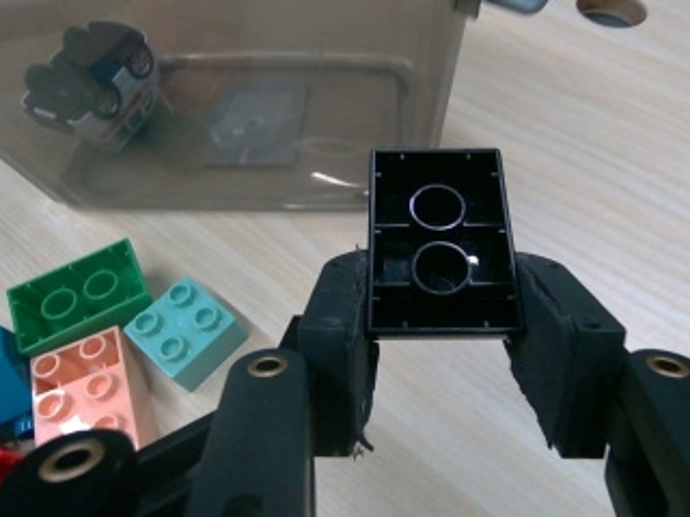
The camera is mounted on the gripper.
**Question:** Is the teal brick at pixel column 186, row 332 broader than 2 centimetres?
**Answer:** yes

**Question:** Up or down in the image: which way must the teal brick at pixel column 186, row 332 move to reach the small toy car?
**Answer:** up

